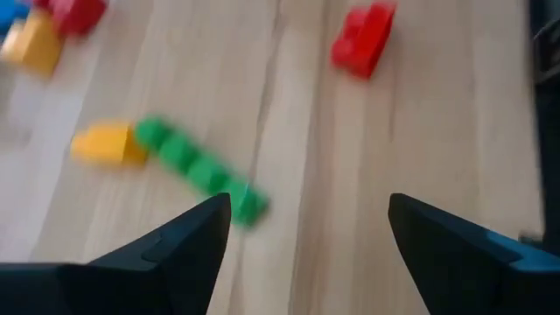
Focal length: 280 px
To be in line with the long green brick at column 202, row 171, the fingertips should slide 72mm left.
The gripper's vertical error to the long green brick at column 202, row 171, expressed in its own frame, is 26mm down.
